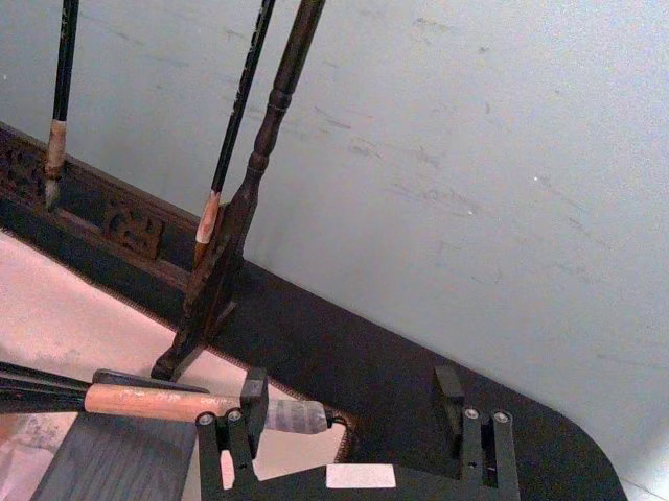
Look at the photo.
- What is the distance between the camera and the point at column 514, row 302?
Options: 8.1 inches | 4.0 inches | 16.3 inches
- 16.3 inches
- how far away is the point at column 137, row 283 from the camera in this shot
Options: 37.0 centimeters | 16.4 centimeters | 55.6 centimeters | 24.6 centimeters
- 37.0 centimeters
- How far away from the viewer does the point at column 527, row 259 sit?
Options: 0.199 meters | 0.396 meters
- 0.396 meters
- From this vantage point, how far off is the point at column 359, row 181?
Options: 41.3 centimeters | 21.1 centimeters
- 41.3 centimeters
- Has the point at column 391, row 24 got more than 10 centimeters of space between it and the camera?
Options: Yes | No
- Yes
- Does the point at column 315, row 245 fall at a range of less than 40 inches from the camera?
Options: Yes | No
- Yes
